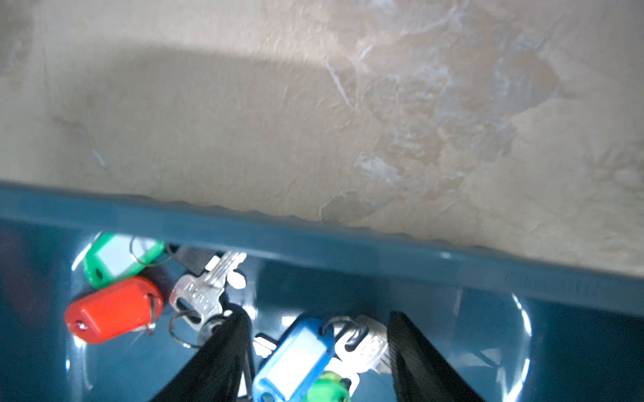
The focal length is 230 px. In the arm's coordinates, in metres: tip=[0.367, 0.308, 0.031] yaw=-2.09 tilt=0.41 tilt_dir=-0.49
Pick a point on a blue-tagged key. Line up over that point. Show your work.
Blue-tagged key: pixel (296, 358)
Where the gripper would land: (319, 311)
Error right in the image ≈ -0.010 m
Error up in the image ≈ -0.016 m
Image right, in the arm's axes = (cos(yaw), sin(yaw)) = (cos(-2.09), sin(-2.09)) = (-0.496, -0.868)
Image up, in the arm's axes = (-sin(yaw), cos(yaw)) = (0.868, -0.496)
Move = error right · image right + error up · image up = -0.010 · (-0.496, -0.868) + (-0.016) · (0.868, -0.496) = (-0.009, 0.017) m
Goal = tip + move = (0.367, 0.308) + (-0.009, 0.017) = (0.358, 0.325) m
Length of the move = √((-0.009)² + 0.017²) = 0.019 m
Lined up to begin with (within 0.02 m)? 0.019 < 0.02, so yes
